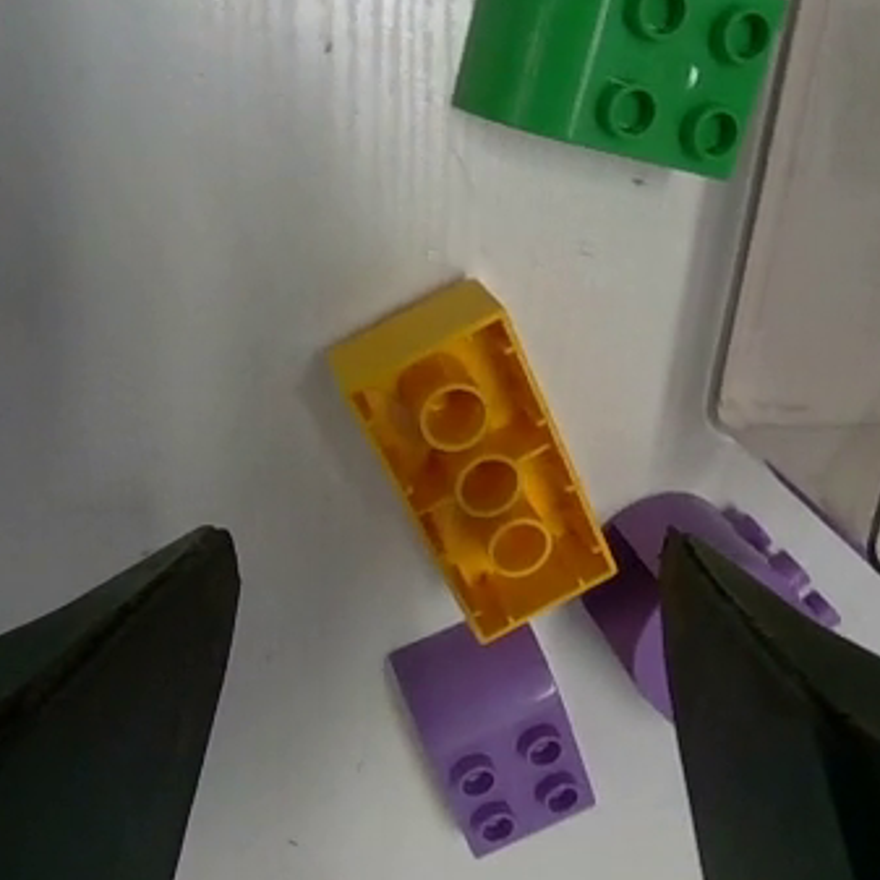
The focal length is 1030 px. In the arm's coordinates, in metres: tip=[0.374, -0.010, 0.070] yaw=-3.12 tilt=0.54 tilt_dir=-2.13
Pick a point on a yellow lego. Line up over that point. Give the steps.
Yellow lego: pixel (437, 382)
Going straight down, the gripper lands at: (382, 442)
Error right in the picture ≈ 0.009 m
Error up in the picture ≈ 0.011 m
Picture right, in the arm's axes = (cos(yaw), sin(yaw)) = (cos(-3.12), sin(-3.12)) = (-1.000, -0.022)
Picture up, in the arm's axes = (-sin(yaw), cos(yaw)) = (0.022, -1.000)
Move = error right × picture right + error up × picture up = 0.009 × (-1.000, -0.022) + 0.011 × (0.022, -1.000) = (-0.009, -0.011) m
Target = tip + move = (0.374, -0.010) + (-0.009, -0.011) = (0.365, -0.021) m
Distance to move = √((-0.009)² + (-0.011)²) = 0.014 m
Already lined up (within 0.02 m)? 0.014 < 0.02, so yes
